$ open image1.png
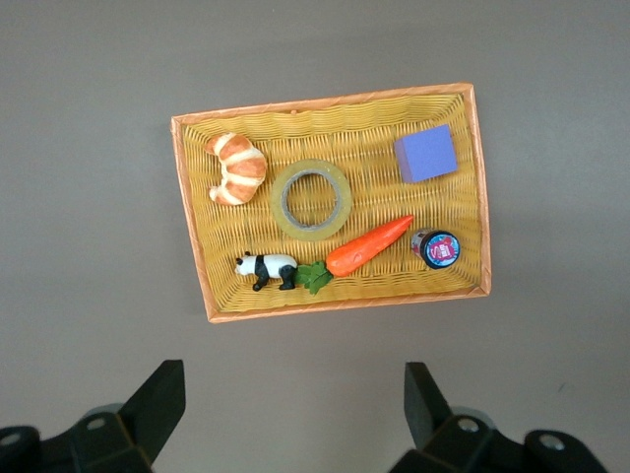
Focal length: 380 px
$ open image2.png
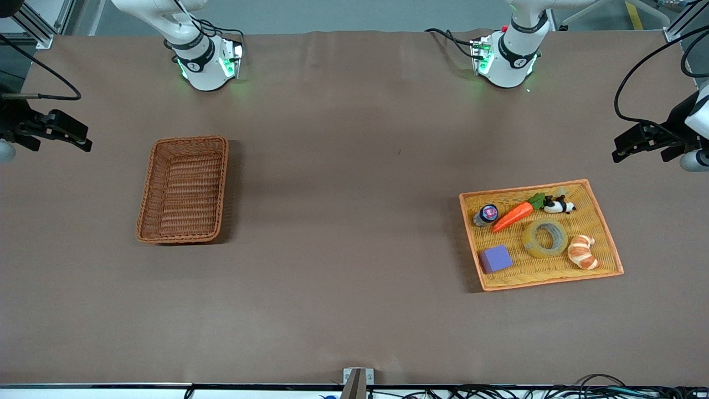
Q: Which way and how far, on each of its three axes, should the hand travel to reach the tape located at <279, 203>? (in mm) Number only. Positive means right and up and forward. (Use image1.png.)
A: -43, 81, 361
